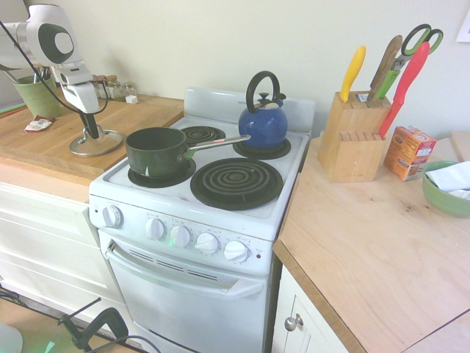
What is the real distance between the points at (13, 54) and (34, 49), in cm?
5.2
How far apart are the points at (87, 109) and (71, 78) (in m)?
0.082
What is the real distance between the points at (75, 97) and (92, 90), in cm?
7.0
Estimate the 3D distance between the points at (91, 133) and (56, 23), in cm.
29.0
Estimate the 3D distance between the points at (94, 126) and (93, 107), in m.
0.098
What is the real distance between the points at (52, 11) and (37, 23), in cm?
7.8
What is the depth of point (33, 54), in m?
0.633
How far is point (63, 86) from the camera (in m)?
0.773
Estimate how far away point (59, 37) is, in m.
0.654
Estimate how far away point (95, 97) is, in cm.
75.3
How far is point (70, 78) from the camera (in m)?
0.712
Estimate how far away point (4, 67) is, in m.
0.659
